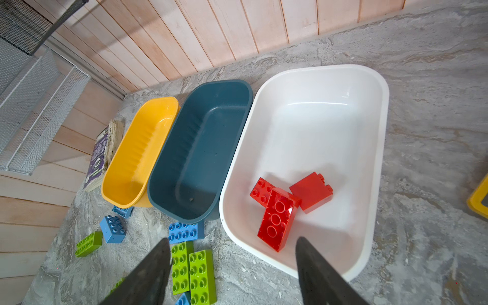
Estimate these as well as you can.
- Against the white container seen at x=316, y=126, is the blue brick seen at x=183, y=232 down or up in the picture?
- Down
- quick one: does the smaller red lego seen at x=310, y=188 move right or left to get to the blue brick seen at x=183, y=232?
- Left
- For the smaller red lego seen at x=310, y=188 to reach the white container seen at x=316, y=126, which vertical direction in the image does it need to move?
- Up
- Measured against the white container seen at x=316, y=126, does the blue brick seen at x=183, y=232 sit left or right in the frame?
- Left
